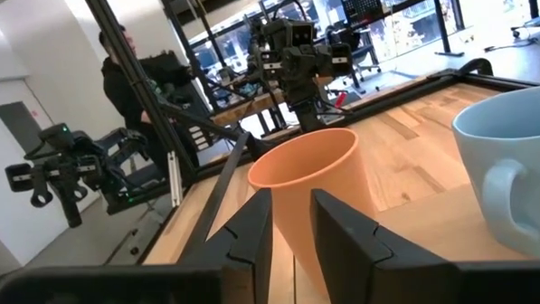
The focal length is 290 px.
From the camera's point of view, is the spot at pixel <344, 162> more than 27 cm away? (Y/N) N
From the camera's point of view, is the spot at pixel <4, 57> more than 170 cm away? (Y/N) Y
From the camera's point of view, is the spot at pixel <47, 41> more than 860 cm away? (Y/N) N
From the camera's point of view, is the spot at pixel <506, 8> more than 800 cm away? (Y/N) N
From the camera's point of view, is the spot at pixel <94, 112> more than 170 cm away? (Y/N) Y
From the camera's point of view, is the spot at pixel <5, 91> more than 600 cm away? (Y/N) N
